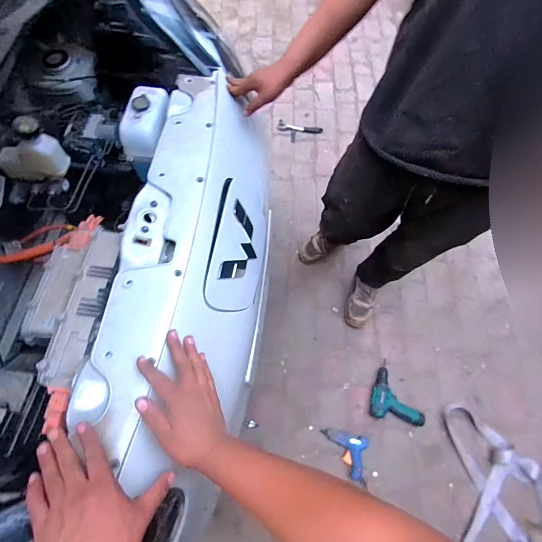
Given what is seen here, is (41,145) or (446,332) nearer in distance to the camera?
(41,145)

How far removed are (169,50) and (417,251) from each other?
0.801 metres

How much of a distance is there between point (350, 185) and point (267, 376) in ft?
2.556

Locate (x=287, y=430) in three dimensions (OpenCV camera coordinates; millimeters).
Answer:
(61, 581, 1223)

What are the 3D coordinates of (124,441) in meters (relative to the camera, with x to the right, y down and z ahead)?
(-0.208, 0.243, 0.478)

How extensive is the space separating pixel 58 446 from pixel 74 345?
16.7cm

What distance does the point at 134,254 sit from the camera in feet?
1.943

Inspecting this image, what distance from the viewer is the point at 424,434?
1238 mm

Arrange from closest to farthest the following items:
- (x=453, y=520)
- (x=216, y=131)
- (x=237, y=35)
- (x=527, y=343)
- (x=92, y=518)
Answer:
(x=92, y=518)
(x=216, y=131)
(x=453, y=520)
(x=527, y=343)
(x=237, y=35)

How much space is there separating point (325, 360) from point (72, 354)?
978mm

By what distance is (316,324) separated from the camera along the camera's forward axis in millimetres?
1391

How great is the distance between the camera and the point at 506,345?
1428 mm

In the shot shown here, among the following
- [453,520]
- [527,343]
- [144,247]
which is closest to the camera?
[144,247]

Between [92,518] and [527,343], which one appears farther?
[527,343]

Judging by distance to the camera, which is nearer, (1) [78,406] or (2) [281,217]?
(1) [78,406]

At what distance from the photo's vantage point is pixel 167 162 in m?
0.670

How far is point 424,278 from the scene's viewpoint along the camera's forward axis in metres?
1.489

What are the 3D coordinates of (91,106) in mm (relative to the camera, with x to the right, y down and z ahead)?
(-483, -441, 903)

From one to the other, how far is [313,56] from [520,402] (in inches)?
57.02

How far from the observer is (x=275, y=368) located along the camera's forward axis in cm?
129.0

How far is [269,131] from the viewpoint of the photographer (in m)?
1.762

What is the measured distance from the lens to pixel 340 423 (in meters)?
1.233

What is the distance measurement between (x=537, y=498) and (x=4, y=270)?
185.0 cm
